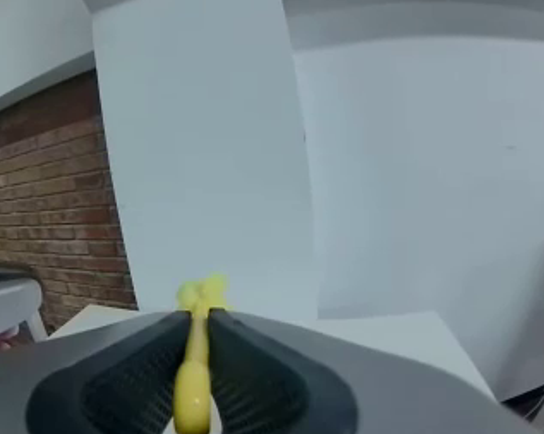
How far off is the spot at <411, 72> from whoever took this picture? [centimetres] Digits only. 55.7
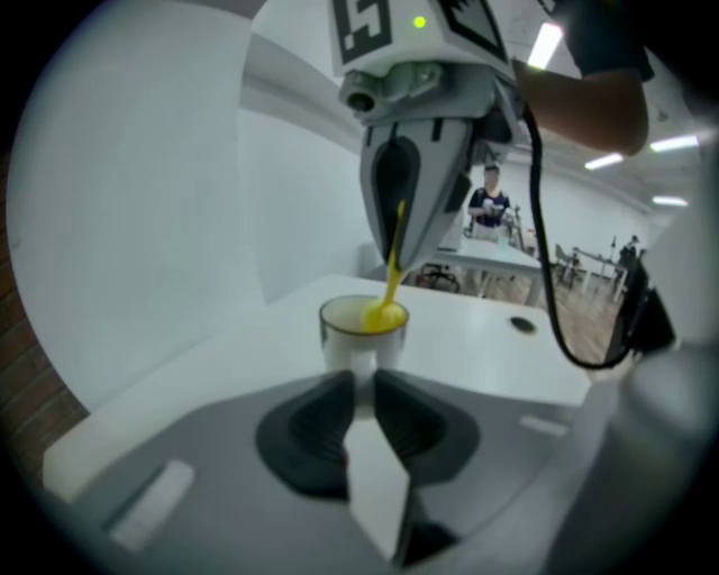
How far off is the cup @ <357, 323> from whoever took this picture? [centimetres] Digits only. 16.4
